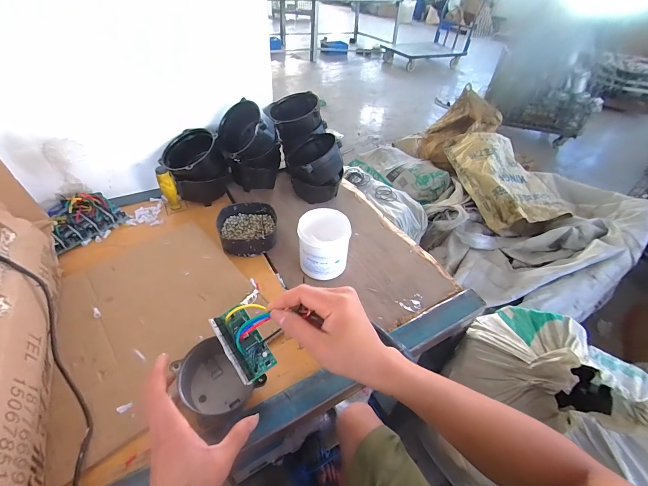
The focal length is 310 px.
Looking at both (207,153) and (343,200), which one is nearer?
(207,153)

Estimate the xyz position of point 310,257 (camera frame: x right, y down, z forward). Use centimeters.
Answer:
(-2.5, 2.6, 56.9)

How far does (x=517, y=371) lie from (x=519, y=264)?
3.812ft

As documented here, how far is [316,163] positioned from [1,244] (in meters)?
0.533

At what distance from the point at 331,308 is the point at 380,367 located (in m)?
0.081

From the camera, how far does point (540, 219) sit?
5.048 feet

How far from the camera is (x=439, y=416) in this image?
0.326m

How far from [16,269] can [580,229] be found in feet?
6.534

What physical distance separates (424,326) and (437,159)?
5.919ft

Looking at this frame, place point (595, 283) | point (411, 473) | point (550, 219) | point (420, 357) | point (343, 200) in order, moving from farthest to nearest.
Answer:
1. point (550, 219)
2. point (595, 283)
3. point (343, 200)
4. point (420, 357)
5. point (411, 473)

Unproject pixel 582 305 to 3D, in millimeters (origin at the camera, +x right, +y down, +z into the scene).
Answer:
(1026, 249, 1231)

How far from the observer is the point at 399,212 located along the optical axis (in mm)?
1496

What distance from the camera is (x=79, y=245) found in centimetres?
62.9

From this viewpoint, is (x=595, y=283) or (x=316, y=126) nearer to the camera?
(x=316, y=126)

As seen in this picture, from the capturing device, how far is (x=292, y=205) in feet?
2.514

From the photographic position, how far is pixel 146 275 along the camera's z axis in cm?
57.7

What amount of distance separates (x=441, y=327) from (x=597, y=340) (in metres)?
1.819

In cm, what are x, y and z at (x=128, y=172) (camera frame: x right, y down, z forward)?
(-47.2, -17.1, 74.8)

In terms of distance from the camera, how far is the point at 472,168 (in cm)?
169.1

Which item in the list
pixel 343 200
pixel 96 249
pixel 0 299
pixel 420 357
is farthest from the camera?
pixel 343 200

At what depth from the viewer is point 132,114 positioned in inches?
28.41

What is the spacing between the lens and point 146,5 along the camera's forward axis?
677 millimetres

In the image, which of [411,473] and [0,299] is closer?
[0,299]
